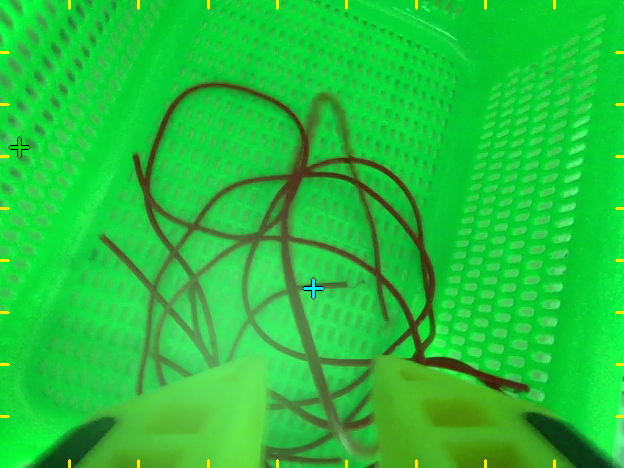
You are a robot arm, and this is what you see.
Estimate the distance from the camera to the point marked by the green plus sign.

The point marked by the green plus sign sits about 6.3 in away.

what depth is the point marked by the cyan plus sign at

8.4 in from the camera.

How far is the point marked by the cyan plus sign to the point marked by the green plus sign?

Roughly 5.9 in.

